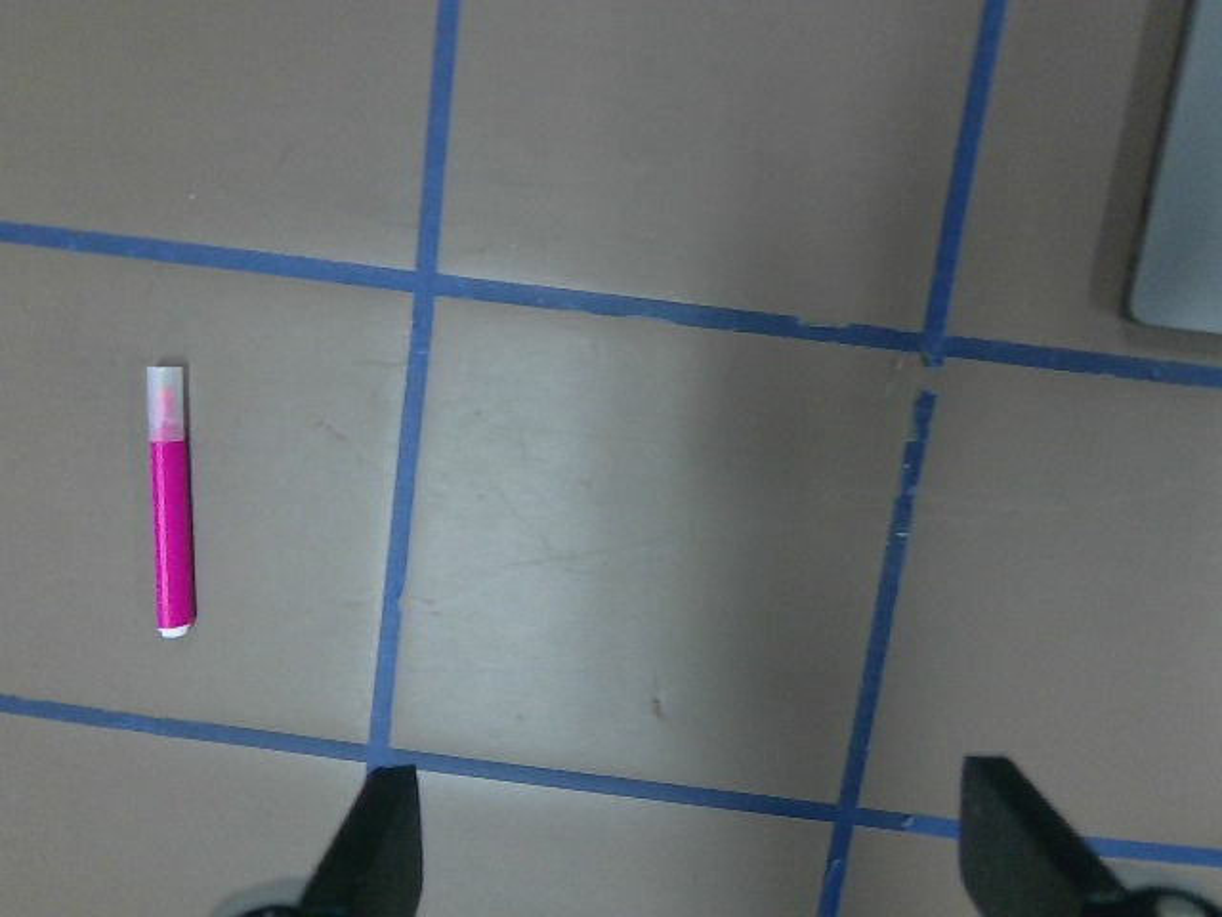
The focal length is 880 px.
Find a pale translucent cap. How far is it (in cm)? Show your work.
Position in the image: (163, 381)
Edge pixels: (166, 367), (166, 440)
Size in pixels = 440 - 367 = 73 px
Physical size ≈ 3.5 cm
Distance = focal length × physical size / size in pixels = 880 × 3.5 / 73 = 42.2 cm
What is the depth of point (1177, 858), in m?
0.447
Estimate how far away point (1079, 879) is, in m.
0.110
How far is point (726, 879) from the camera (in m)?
0.457
